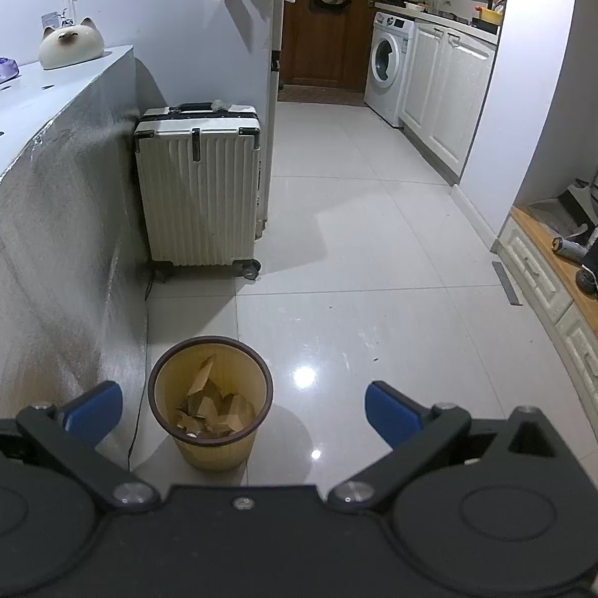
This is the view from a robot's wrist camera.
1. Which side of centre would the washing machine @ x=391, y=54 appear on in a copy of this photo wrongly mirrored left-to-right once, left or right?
left
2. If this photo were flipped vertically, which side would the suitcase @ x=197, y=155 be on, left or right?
left
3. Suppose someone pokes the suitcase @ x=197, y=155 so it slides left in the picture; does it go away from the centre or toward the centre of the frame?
away from the centre
